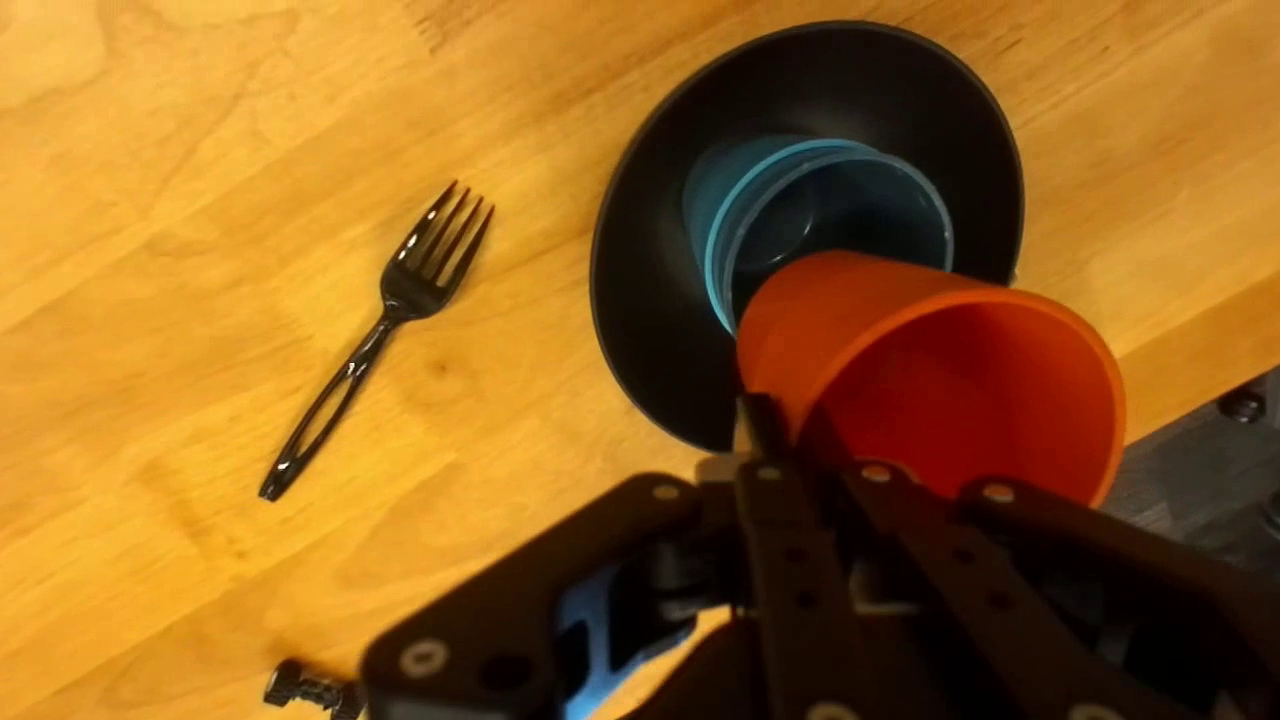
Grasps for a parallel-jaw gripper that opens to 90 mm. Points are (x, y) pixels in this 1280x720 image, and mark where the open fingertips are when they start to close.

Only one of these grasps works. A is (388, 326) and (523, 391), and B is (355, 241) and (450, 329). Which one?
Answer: B

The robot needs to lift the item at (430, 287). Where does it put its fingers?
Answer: [[343, 235], [487, 317]]

